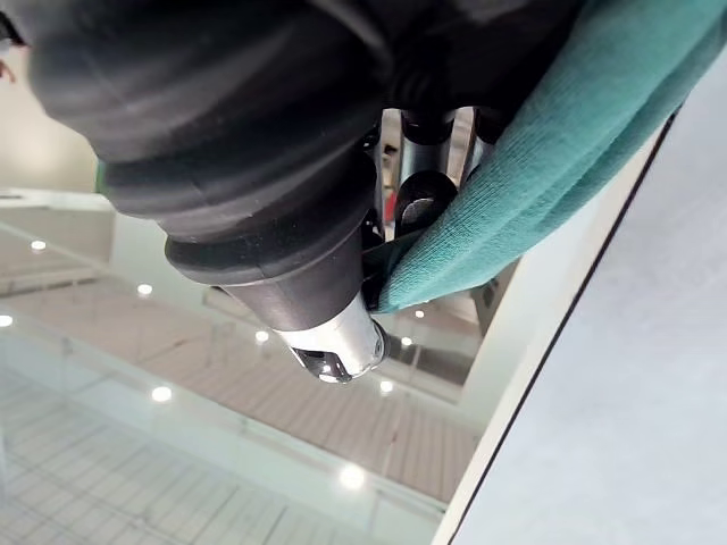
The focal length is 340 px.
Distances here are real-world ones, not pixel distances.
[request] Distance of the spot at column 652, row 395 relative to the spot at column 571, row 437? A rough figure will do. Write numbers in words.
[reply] Fourteen centimetres.
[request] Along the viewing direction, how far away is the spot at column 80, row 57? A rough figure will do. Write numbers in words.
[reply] Four centimetres.
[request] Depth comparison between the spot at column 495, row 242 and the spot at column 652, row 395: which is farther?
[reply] The spot at column 652, row 395.
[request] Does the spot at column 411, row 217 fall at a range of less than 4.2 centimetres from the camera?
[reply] No.
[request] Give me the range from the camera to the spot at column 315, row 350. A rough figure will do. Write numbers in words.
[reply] Nine centimetres.
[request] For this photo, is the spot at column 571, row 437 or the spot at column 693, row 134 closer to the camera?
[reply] The spot at column 693, row 134.
